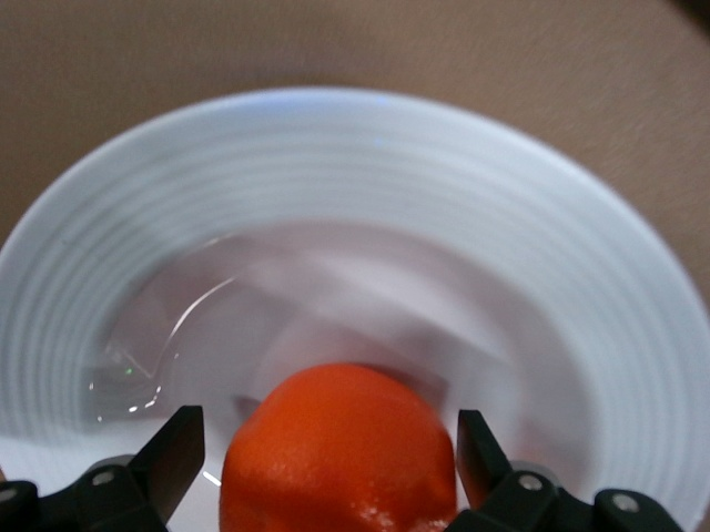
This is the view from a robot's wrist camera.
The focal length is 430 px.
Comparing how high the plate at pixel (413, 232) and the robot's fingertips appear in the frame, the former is higher.
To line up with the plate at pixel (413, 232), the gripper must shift right.
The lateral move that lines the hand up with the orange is 0.7 cm to the right.
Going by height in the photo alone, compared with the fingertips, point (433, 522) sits lower.
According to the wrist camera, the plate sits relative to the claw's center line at 7.7 cm up.
